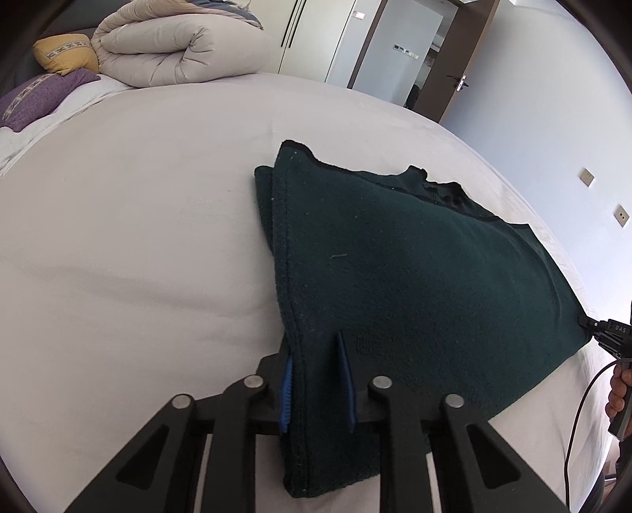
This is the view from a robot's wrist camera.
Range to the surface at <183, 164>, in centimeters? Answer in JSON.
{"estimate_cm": 19.8}
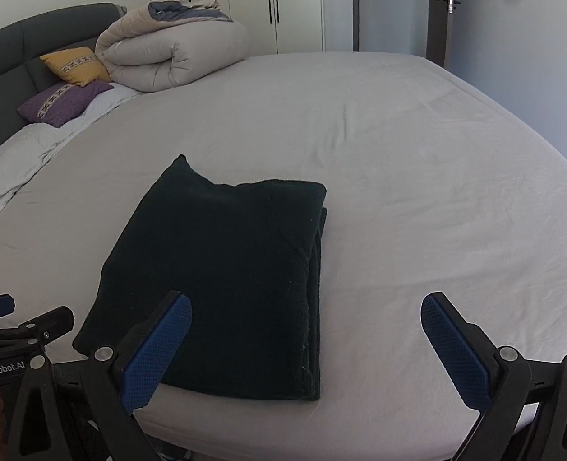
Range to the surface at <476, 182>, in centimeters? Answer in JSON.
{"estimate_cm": 31.9}
